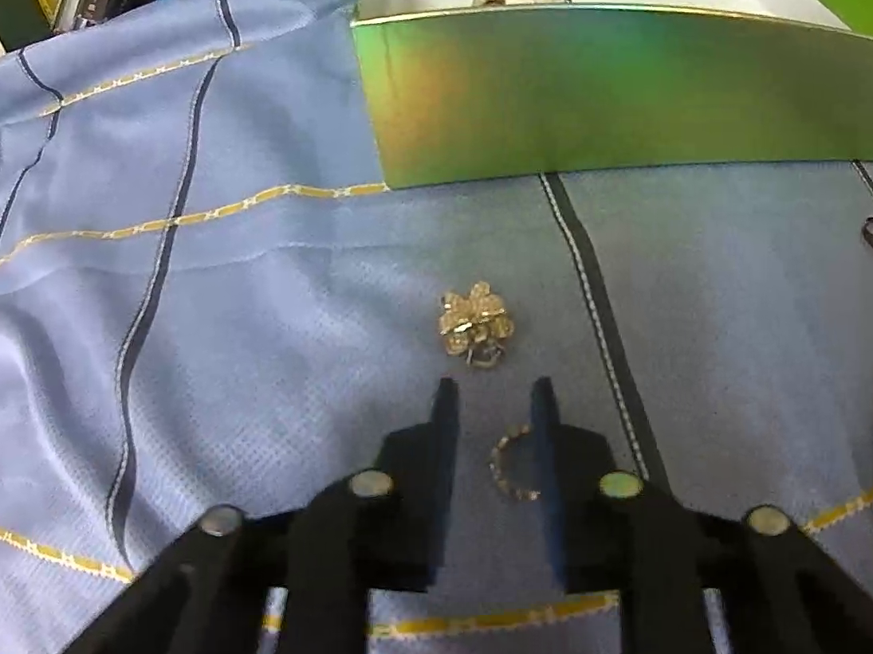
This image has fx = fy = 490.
To get to the gold flower brooch, must the blue cloth at 253,272 move right or left in the picture? -> right
Hey, how would you shift the blue cloth at 253,272 so it ends up where the green box at 651,112 is? Use the camera's left/right, up/down and forward/back. In mm, please. No need to be exact. -> 146 right, 58 up, 1 back
To get the green box at 651,112 onto the gold flower brooch, is the required image direction down or up? -> down
Would you say the gold flower brooch is narrower than 32mm? True or false? -> true
